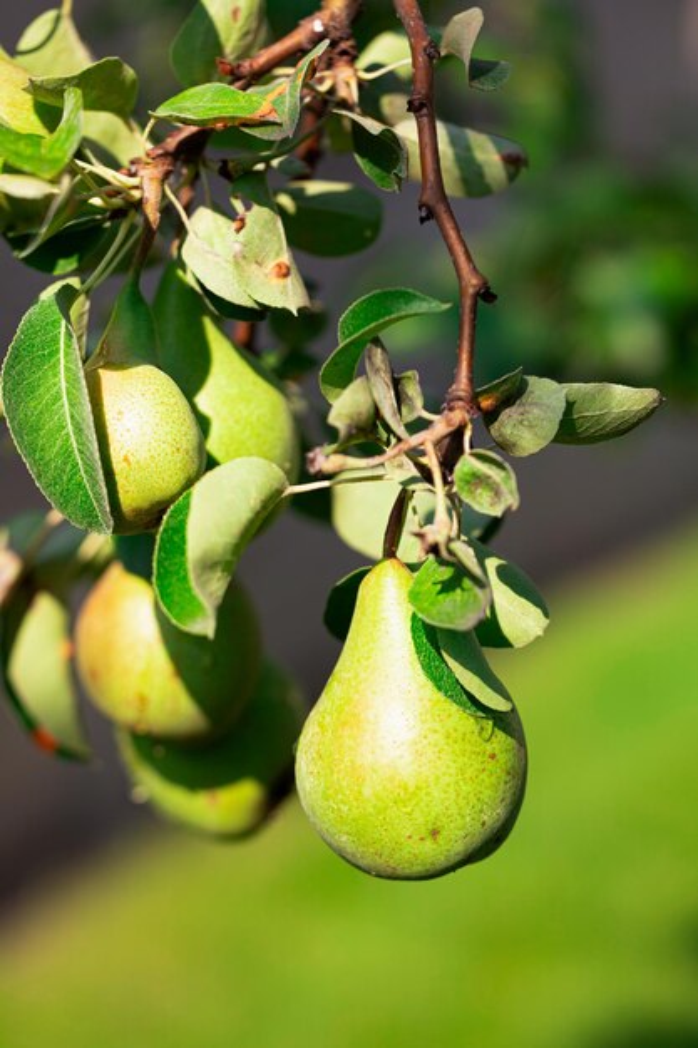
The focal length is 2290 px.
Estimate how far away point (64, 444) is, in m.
0.680
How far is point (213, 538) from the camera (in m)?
0.658
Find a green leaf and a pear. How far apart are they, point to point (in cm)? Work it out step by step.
Green leaf: pixel (211, 539), depth ≈ 65.8 cm
Pear: pixel (404, 750), depth ≈ 69.1 cm
Difference across the image ≈ 8.5 cm
Depth difference = 69.1 − 65.8 = 3.3 cm
Straight-line distance = √(difference across the image² + depth difference²) = √(8.5² + 3.3²) = 9.1 cm
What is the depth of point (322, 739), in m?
0.711
